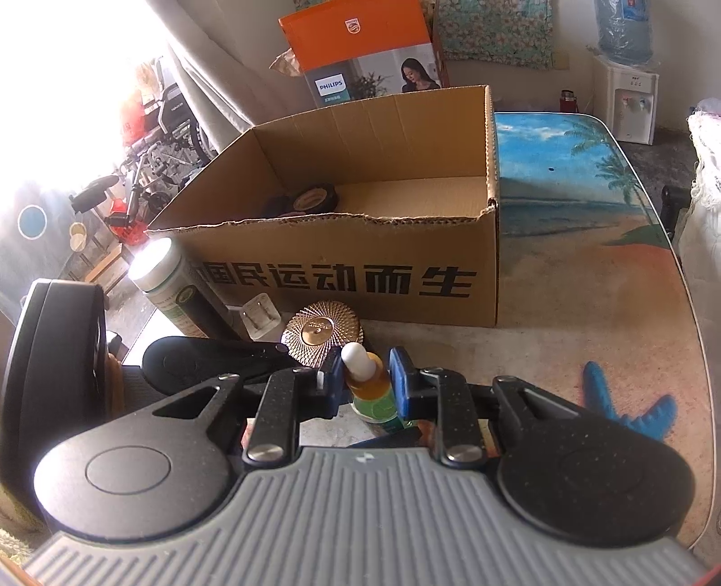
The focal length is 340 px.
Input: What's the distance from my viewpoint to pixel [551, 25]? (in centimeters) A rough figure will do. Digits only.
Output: 102
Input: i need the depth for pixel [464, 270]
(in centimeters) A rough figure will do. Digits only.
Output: 20
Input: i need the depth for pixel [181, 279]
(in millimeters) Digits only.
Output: 263
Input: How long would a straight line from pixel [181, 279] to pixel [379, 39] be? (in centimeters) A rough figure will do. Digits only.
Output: 96
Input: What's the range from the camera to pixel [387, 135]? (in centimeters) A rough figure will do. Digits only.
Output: 37
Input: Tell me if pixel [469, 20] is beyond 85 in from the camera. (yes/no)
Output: no
